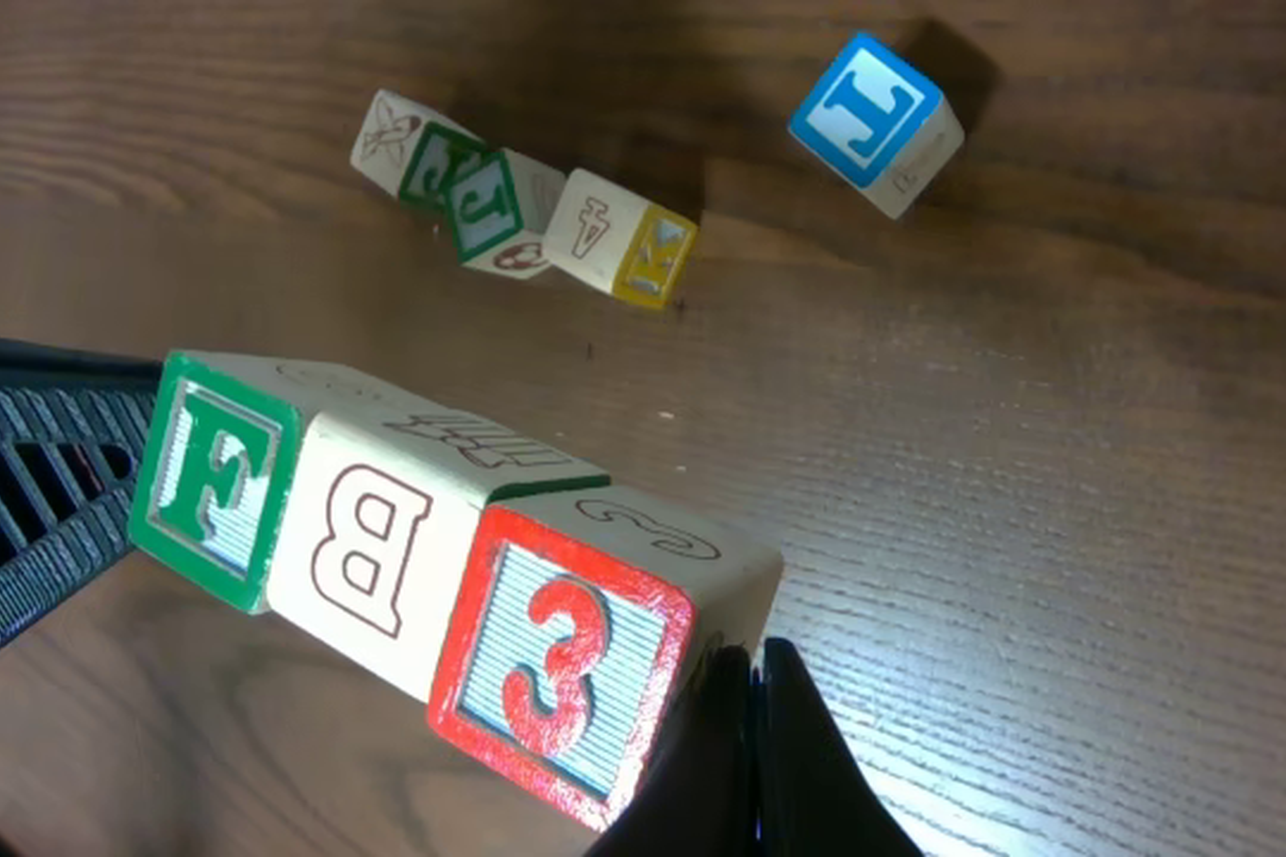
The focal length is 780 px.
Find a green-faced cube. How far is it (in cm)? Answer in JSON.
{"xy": [501, 198], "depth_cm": 24.4}
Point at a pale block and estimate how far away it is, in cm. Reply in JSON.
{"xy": [401, 474], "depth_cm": 9.5}
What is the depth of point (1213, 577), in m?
0.18
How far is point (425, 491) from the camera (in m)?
0.09
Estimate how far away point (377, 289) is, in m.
0.31
